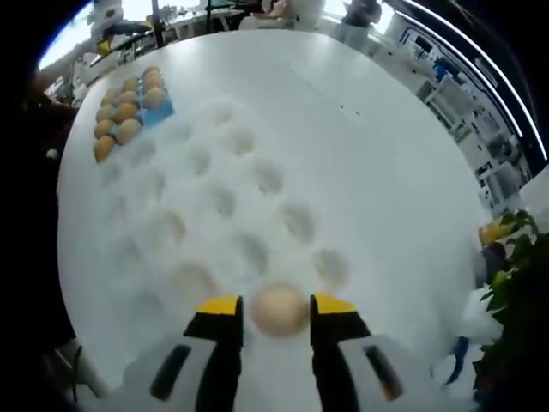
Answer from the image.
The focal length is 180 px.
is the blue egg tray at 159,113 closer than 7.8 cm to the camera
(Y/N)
N.
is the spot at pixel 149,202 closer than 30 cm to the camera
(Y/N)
Y.
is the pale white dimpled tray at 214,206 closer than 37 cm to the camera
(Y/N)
Y.
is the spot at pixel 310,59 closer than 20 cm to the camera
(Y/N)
N.
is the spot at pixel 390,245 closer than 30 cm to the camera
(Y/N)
Y.
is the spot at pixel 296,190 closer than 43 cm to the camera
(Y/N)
Y.
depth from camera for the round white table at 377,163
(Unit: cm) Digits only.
23.6
